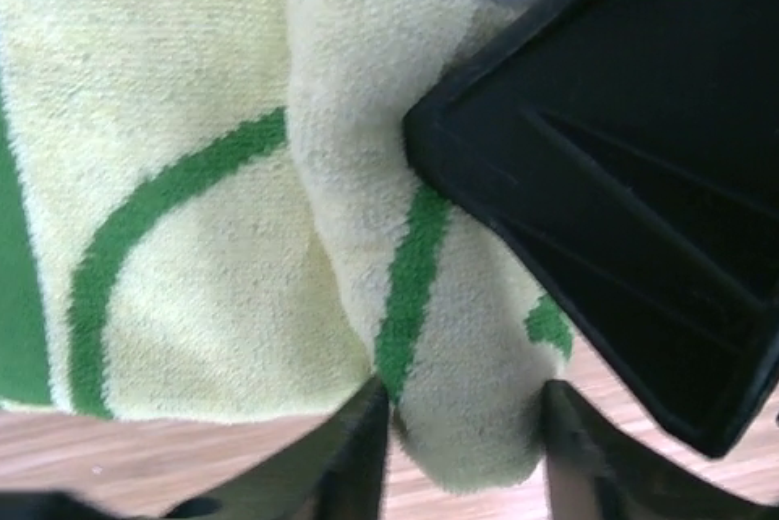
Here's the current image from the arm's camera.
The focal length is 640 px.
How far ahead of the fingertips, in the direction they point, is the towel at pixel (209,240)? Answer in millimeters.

22

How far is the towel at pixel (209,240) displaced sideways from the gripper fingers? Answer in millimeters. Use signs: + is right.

-58

